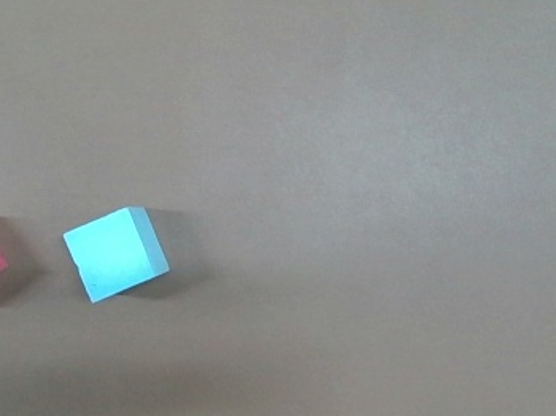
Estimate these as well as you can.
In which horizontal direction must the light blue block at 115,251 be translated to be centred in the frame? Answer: right
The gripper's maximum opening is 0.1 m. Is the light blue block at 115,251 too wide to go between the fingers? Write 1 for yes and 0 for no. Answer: 0
